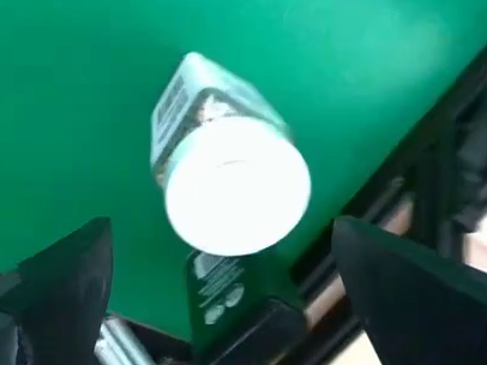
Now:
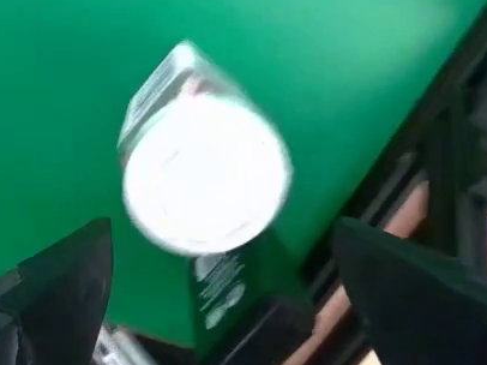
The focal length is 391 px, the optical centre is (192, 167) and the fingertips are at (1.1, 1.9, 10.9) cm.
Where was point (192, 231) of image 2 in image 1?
[215, 238]
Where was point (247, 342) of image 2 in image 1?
[243, 342]
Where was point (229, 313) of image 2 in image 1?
[228, 313]
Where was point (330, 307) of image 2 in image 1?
[319, 302]
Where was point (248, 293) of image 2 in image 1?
[247, 296]
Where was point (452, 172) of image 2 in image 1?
[437, 198]
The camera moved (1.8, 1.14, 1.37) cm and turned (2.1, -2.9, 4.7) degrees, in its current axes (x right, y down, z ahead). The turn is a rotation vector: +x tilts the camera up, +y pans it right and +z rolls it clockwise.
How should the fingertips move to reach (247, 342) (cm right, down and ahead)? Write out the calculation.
Same point in image 1: (243, 342)
Lens distortion: small
With the camera's turn undone = (243, 342) rotated by (-2.1, 2.9, -4.7) degrees = (280, 355)
Shift in x = 280 − 247 = 33 px
Pixels from centre = 280 − 192 = 88 px
Depth = (focal length × move right − pixels from centre × move ahead) / shift = (391 × 1.8 − 88 × 1.37) / 33 = (703.8 − 120.56) / 33 = 583.24 / 33 = 17.7 cm
Right of the camera = (x − centre x) × depth / focal length = (247 − 192) × 17.7 / 391 = 2.5 cm
Down from the camera = (y − centre y) × depth / focal length = (342 − 167) × 17.7 / 391 = 7.9 cm
From the fingertips = (right, down, depth) − fingertips = (2.5, 7.9, 17.7) − (1.1, 1.9, 10.9) = (1.4, 6.0, 6.8) cm
Between the fingers? no
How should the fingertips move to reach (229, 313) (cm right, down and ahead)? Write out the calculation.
Same point in image 1: (228, 313)
Lens distortion: small
With the camera's turn undone = (228, 313) rotated by (-2.1, 2.9, -4.7) degrees = (261, 326)
Shift in x = 261 − 229 = 32 px
Pixels from centre = 261 − 192 = 69 px
Depth = (focal length × move right − pixels from centre × move ahead) / shift = (391 × 1.8 − 69 × 1.37) / 32 = (703.8 − 94.53) / 32 = 609.27 / 32 = 19.0 cm
Right of the camera = (x − centre x) × depth / focal length = (229 − 192) × 19.0 / 391 = 1.8 cm
Down from the camera = (y − centre y) × depth / focal length = (313 − 167) × 19.0 / 391 = 7.1 cm
From the fingertips = (right, down, depth) − fingertips = (1.8, 7.1, 19.0) − (1.1, 1.9, 10.9) = (0.7, 5.2, 8.1) cm
Between the fingers? no
